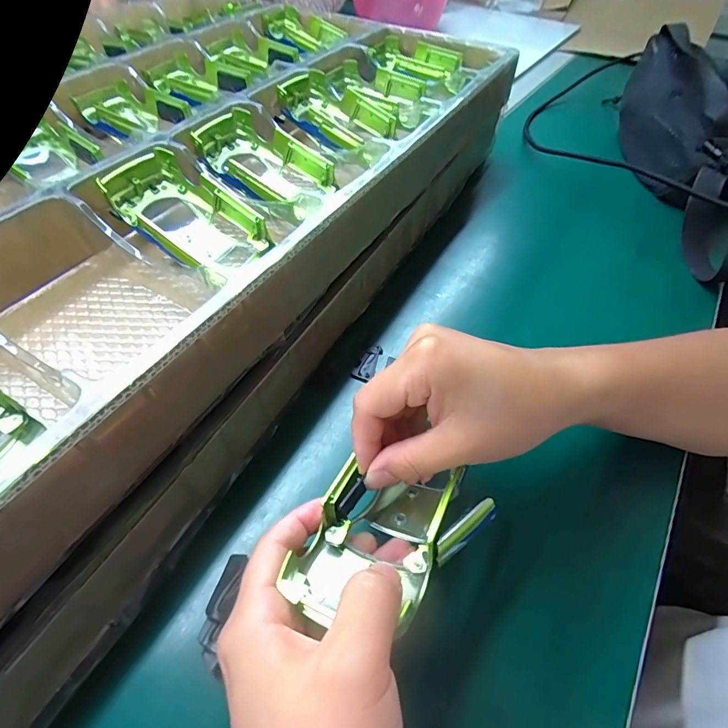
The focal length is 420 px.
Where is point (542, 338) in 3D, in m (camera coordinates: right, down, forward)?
(0.208, -0.029, 0.490)

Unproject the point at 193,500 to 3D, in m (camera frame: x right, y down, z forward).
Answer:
(-0.089, 0.071, 0.221)

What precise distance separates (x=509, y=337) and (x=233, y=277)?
0.350 meters

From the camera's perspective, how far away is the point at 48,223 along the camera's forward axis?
251 mm

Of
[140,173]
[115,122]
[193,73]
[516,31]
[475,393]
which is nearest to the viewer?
[475,393]

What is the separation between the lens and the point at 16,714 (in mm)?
163

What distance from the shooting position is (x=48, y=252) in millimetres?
257

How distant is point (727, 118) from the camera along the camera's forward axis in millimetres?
421

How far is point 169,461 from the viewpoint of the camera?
0.203 meters

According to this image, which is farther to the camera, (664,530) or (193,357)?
(664,530)

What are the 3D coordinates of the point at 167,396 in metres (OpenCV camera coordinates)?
(-0.086, 0.014, 0.184)

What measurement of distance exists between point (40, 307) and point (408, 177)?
0.256 metres

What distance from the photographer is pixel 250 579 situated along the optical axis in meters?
0.160

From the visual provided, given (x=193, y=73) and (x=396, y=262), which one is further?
(x=193, y=73)

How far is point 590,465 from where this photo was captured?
0.839 feet

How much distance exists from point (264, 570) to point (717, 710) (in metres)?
0.282

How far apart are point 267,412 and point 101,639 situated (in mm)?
129

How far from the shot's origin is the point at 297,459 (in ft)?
0.863

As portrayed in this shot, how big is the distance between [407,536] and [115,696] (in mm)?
164

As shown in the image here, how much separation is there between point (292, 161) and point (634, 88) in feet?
1.574

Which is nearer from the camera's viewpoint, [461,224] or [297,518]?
[297,518]

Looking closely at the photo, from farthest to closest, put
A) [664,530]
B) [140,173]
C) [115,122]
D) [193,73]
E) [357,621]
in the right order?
[193,73]
[115,122]
[140,173]
[664,530]
[357,621]

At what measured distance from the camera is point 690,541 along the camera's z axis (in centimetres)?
42.5
